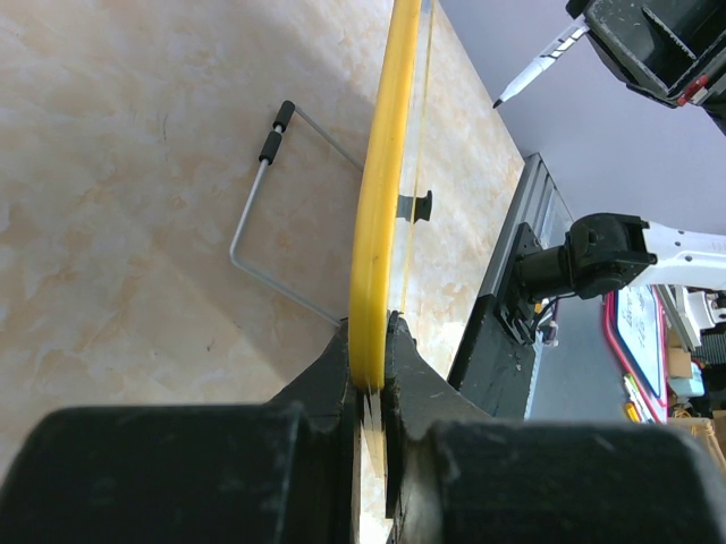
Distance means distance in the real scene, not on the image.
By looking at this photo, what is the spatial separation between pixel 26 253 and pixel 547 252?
50.6 centimetres

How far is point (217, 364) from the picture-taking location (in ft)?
0.821

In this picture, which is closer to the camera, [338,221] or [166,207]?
[166,207]

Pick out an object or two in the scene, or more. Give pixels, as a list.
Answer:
- wire stand (270, 147)

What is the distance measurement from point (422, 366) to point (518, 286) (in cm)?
48.7

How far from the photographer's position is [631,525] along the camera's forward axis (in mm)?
30

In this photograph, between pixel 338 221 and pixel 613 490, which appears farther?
pixel 338 221

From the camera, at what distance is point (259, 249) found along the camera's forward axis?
0.957 feet

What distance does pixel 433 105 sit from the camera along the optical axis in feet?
1.777

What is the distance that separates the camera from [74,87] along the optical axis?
0.229 m

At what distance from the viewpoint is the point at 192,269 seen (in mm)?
253

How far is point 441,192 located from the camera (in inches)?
19.74

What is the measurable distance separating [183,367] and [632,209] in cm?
79.1

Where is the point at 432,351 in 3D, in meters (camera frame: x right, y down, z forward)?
(0.060, 0.074, 0.416)

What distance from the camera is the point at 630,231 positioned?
481mm

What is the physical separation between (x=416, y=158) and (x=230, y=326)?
294mm

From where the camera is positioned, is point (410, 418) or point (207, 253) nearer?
point (410, 418)

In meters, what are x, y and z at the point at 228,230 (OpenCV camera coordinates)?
(-0.088, -0.026, 0.278)
